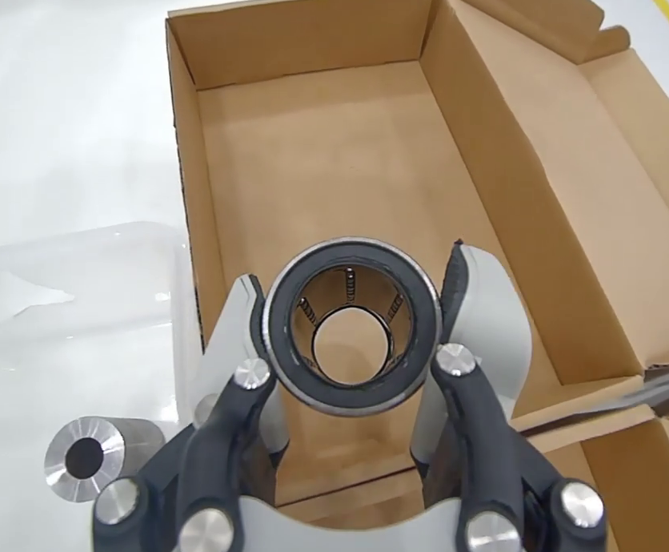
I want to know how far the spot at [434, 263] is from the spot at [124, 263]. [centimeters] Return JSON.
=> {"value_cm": 18.9}
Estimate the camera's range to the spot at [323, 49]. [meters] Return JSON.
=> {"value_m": 0.320}
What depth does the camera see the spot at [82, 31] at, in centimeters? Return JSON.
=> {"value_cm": 36.5}
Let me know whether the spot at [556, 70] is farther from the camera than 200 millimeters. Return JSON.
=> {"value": true}
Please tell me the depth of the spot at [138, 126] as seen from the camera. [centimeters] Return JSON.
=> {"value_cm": 32.1}
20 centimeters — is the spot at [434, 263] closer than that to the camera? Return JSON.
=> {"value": false}
